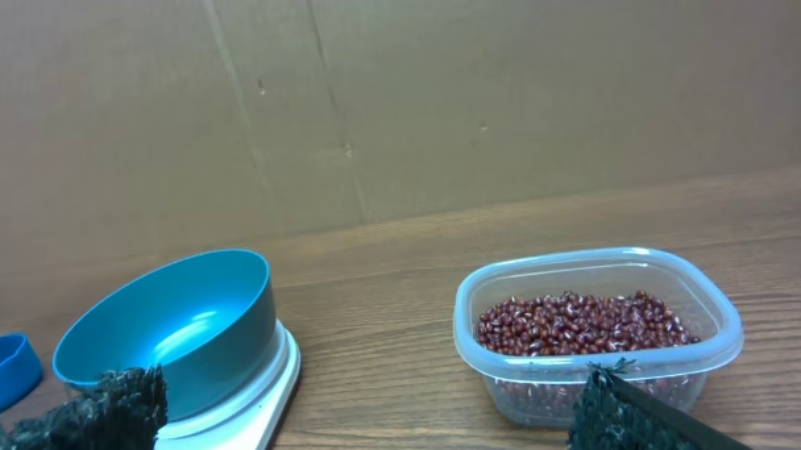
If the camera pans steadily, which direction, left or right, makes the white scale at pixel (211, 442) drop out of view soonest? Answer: right
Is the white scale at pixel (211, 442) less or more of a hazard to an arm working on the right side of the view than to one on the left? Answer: less
